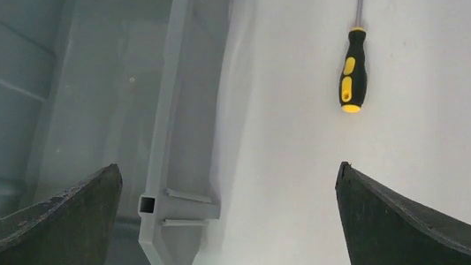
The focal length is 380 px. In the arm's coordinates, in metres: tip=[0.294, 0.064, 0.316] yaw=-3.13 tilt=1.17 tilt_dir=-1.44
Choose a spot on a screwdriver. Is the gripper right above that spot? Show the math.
Screwdriver: pixel (352, 84)
Going straight down, the gripper lands at: (304, 213)
Gap right in the image ≈ 0.062 m
Gap up in the image ≈ 0.138 m
Image right, in the arm's axes = (cos(yaw), sin(yaw)) = (cos(-3.13), sin(-3.13)) = (-1.000, -0.012)
Image up, in the arm's axes = (-sin(yaw), cos(yaw)) = (0.012, -1.000)
Move = gap right × image right + gap up × image up = 0.062 × (-1.000, -0.012) + 0.138 × (0.012, -1.000) = (-0.060, -0.139) m
Target = tip + move = (0.294, 0.064) + (-0.060, -0.139) = (0.234, -0.075) m
Distance to move = √((-0.060)² + (-0.139)²) = 0.151 m
Lined up (within 0.02 m)? 0.151 ≥ 0.02, so no
